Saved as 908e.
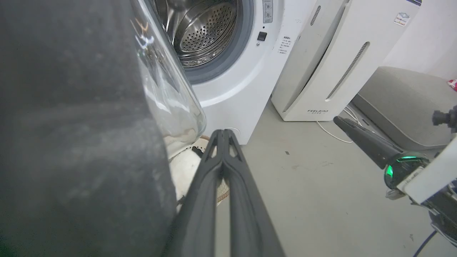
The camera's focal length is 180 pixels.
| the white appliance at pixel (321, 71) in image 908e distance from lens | 30.7 in |
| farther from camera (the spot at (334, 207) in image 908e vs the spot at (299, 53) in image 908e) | the spot at (299, 53) in image 908e |
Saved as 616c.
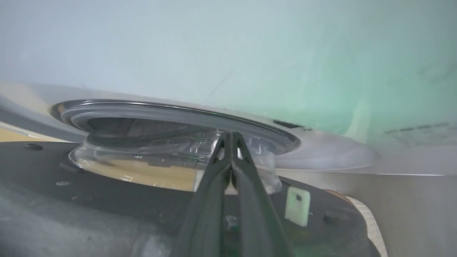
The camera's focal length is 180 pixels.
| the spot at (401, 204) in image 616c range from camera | 15.6 in |
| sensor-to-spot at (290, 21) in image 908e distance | 17.0 in |
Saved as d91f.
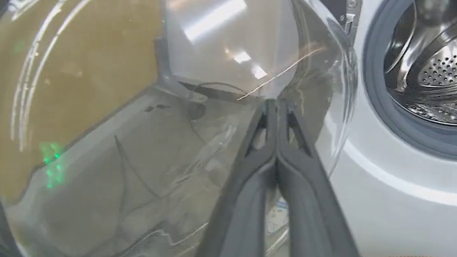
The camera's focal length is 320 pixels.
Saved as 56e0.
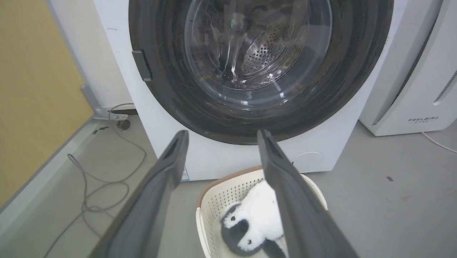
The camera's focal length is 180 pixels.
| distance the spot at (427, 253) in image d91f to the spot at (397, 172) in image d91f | 7.6 in |
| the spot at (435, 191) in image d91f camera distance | 19.6 in |
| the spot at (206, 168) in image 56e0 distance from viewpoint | 23.6 in |
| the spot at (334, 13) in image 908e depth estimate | 27.3 in |
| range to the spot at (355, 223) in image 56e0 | 20.2 in |
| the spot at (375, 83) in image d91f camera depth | 17.3 in |
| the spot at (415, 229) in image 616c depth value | 14.4 in |
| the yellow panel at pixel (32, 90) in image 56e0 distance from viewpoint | 26.3 in |
